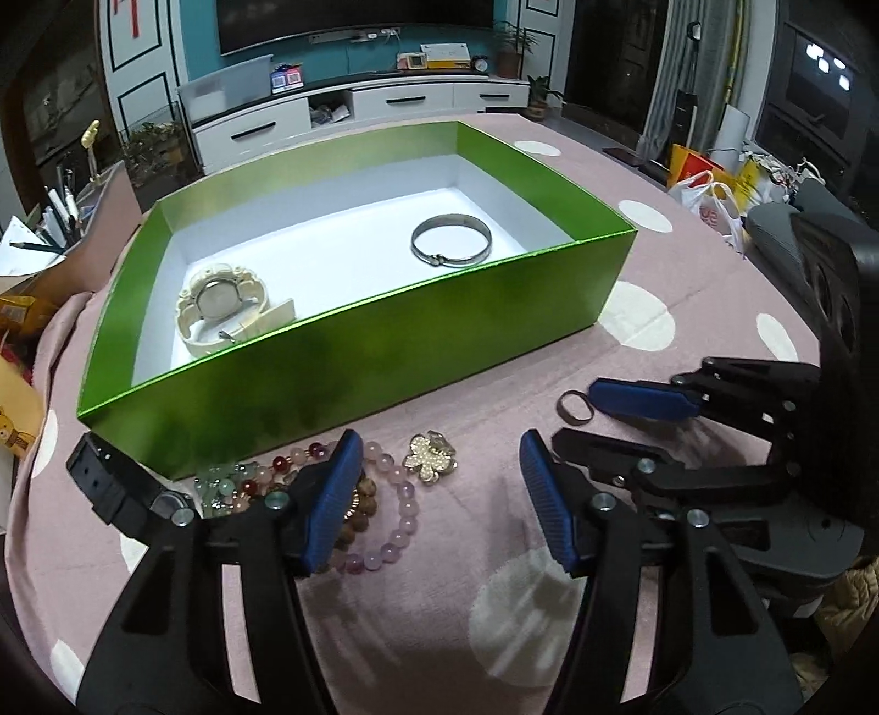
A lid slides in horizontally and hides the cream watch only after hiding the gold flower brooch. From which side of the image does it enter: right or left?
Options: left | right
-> right
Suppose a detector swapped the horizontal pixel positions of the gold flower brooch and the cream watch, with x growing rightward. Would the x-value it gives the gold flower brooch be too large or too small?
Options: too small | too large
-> too small
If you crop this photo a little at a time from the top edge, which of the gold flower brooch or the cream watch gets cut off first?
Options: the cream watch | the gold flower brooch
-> the cream watch
